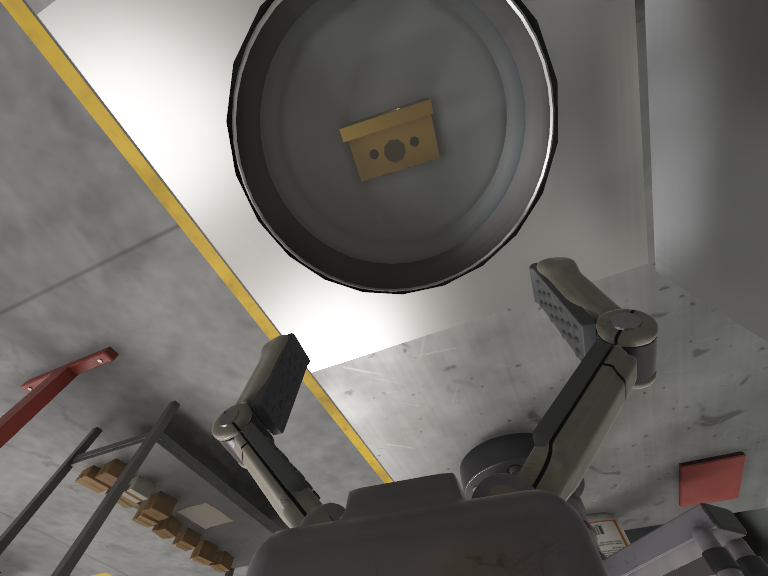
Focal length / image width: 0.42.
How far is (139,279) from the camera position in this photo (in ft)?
4.749

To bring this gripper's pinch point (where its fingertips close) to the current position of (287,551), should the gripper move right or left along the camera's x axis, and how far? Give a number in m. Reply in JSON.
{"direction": "left", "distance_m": 0.025}

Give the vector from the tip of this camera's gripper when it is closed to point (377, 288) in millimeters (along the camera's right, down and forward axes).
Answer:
(-14, -11, 102)

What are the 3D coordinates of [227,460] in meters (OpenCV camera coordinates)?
(-0.983, 1.083, 2.136)

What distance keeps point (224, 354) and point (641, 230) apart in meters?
1.769

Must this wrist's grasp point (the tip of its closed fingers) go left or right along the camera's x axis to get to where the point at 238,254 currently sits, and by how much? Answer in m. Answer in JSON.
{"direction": "left", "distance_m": 0.104}

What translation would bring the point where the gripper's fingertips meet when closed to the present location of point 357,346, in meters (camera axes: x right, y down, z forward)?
(-0.030, 0.034, 0.131)

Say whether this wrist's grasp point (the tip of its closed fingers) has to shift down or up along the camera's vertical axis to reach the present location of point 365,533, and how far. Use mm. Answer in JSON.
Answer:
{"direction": "down", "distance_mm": 27}

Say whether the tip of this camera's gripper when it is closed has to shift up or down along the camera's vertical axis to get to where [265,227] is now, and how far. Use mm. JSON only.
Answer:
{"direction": "up", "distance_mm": 49}

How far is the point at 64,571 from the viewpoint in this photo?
121.6 centimetres

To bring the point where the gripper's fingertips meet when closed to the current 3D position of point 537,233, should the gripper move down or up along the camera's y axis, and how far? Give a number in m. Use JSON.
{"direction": "up", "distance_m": 0.044}

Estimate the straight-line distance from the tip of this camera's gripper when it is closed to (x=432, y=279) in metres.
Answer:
0.107

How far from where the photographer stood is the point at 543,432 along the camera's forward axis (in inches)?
2.59

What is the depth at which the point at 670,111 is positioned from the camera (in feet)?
0.481

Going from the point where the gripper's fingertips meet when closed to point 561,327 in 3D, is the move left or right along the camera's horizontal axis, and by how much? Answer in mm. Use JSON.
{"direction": "right", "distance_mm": 44}

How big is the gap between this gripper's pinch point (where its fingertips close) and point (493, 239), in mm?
117

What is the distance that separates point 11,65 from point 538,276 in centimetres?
166.9

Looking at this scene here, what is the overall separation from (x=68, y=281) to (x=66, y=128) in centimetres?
66.6

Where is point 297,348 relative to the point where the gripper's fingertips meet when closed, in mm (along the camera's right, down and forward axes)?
(-44, 13, 5)

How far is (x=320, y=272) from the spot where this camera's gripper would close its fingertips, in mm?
111
